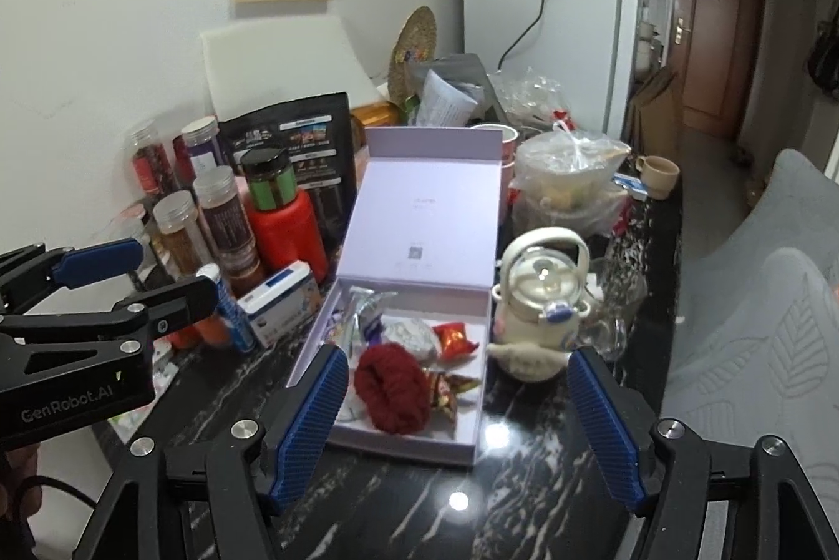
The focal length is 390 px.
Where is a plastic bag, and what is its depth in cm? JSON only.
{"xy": [564, 168], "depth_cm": 53.8}
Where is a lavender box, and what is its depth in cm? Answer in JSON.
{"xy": [422, 230], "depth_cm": 55.4}
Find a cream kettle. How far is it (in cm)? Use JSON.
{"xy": [540, 295], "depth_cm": 37.4}
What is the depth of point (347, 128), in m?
0.559
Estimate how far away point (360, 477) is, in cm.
36.1
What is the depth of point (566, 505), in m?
0.330
